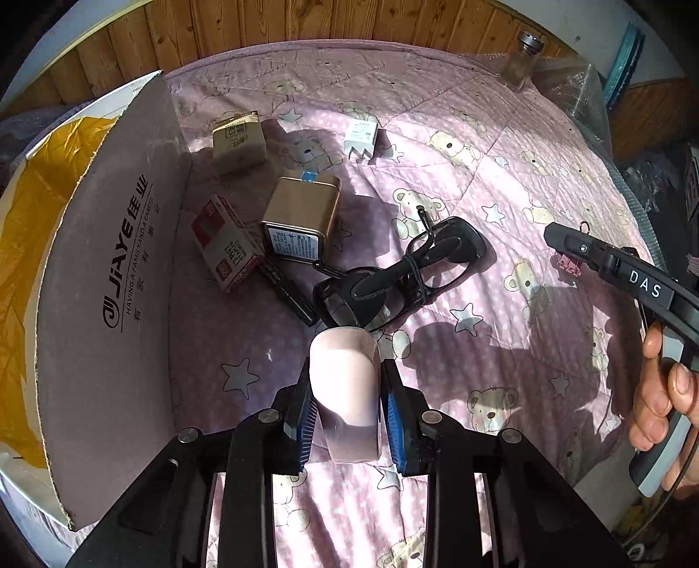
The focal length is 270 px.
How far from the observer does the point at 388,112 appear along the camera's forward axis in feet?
0.952

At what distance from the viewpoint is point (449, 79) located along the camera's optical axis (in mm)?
372

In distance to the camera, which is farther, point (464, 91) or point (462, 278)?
point (464, 91)

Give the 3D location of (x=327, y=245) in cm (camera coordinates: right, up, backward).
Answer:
(-1.5, 3.5, -18.1)

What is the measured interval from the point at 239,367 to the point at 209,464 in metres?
0.114

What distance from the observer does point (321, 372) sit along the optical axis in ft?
0.291

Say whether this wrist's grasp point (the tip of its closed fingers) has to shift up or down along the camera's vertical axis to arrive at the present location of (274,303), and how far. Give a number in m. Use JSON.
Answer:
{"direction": "up", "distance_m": 0.030}

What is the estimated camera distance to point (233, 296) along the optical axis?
0.188 metres

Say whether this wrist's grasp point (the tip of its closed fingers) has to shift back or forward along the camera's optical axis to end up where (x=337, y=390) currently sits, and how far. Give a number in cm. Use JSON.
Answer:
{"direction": "back", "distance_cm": 4.4}

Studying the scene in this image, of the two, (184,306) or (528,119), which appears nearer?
(184,306)

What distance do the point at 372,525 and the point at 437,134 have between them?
1.299 feet

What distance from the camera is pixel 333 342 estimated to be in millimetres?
93

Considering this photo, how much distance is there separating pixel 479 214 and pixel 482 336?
5.11 inches

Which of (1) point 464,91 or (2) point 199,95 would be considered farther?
(1) point 464,91

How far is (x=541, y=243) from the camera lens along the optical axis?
24.5 centimetres

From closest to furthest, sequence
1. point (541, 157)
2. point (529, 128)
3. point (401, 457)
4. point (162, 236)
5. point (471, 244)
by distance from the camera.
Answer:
point (401, 457)
point (162, 236)
point (471, 244)
point (541, 157)
point (529, 128)

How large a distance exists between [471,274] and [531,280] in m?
0.079

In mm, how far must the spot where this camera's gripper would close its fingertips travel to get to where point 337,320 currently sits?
52

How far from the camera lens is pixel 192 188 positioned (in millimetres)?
220

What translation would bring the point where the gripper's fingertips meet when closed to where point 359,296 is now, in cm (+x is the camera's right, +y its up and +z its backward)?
(0.7, 3.5, -4.1)

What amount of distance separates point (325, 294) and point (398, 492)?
15.2cm

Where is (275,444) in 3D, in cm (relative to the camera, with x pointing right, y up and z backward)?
(-2.3, -4.5, -7.1)

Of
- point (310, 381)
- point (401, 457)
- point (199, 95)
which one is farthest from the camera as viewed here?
point (199, 95)

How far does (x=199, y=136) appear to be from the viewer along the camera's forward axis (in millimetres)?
247

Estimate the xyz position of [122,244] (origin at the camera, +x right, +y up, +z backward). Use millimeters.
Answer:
(-136, 31, -116)

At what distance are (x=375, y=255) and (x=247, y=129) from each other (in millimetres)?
185

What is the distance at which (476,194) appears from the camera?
251 millimetres
